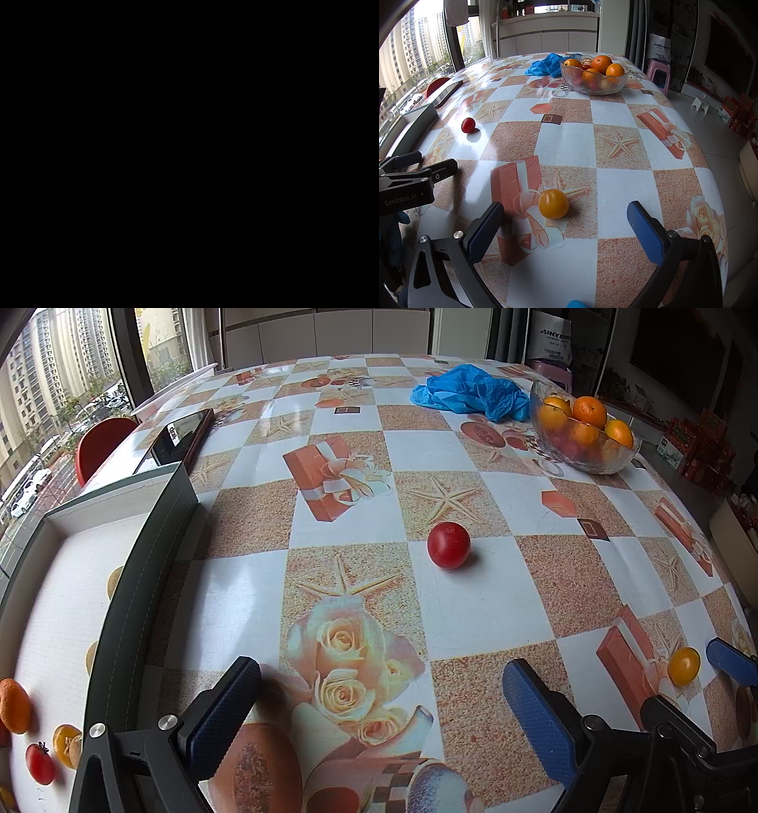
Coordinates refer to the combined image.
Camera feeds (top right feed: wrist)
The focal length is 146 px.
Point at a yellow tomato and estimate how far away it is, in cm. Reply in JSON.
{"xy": [553, 203], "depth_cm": 9.8}
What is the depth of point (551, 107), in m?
0.203
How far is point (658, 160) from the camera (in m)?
0.141
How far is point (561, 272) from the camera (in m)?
0.083
